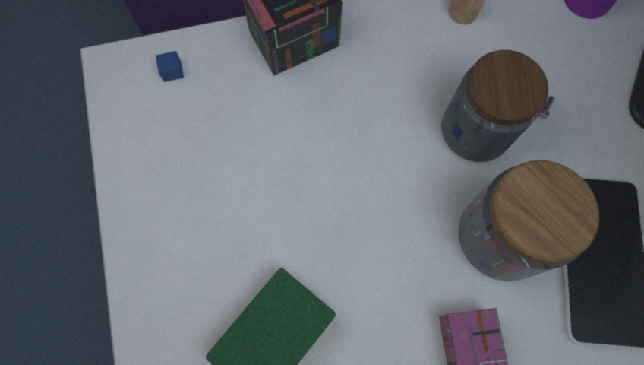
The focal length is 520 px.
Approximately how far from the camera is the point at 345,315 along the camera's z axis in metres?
0.47

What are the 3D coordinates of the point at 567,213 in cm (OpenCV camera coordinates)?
(18.4, 2.3, 38.9)

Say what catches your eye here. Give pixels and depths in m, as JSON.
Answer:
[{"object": "sponge", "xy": [274, 326], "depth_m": 0.429}, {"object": "phone", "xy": [608, 274], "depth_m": 0.469}, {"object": "jar", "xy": [528, 221], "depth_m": 0.387}]

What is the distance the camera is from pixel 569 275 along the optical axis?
46.8 cm

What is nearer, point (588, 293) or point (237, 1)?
point (588, 293)

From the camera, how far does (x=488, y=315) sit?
1.414 feet

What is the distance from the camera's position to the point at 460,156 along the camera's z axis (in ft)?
1.65

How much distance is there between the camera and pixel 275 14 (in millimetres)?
472

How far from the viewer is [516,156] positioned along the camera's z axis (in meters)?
0.51

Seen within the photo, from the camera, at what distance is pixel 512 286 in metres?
0.47

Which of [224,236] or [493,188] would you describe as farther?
[224,236]

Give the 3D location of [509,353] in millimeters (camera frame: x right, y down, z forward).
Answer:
(164, 150, 456)

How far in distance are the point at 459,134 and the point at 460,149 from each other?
2.3cm

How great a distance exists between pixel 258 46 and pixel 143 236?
0.734ft

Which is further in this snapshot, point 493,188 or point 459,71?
point 459,71

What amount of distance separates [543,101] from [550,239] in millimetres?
114

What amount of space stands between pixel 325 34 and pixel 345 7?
2.74 inches

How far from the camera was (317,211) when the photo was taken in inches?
19.45
